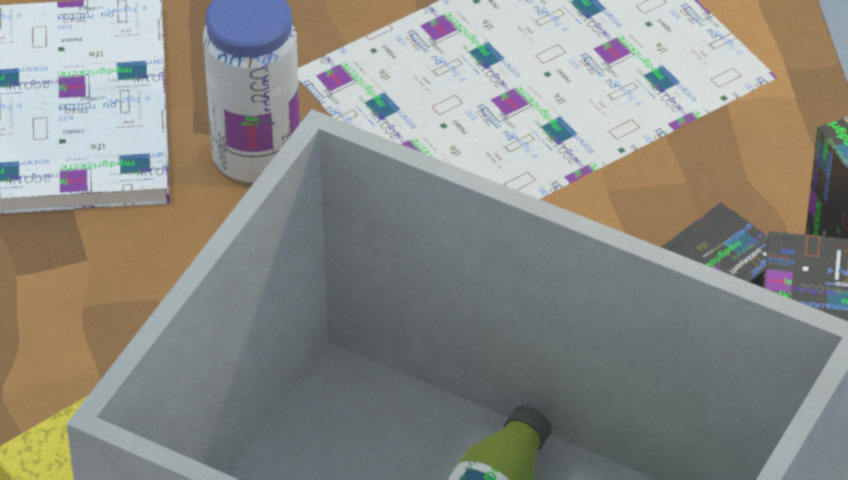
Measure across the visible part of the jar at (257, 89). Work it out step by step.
Physical size: about 6.6 cm
Edges: (207, 92), (298, 88)
Size in pixels = sqrt((298 - 207)^2 + (92 - 88)^2) = 91 px
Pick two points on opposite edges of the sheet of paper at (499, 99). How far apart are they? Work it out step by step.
Physical size: about 31.0 cm
Edges: (317, 99), (734, 99)
Size in pixels = 734 - 317 = 417 px
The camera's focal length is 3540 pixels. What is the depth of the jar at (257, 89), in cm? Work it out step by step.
Depth = focal length * physical size / size in pixels = 3540 * 6.6 / 91 = 256.7 cm
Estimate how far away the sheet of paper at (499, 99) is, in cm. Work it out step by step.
Depth = focal length * physical size / size in pixels = 3540 * 31.0 / 417 = 263.2 cm
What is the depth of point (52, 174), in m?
2.562
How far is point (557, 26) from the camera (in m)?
2.683
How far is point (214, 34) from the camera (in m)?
2.476
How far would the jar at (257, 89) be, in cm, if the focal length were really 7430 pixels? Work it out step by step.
Depth = focal length * physical size / size in pixels = 7430 * 6.6 / 91 = 538.9 cm
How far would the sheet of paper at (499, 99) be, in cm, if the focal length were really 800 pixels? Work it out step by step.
Depth = focal length * physical size / size in pixels = 800 * 31.0 / 417 = 59.5 cm
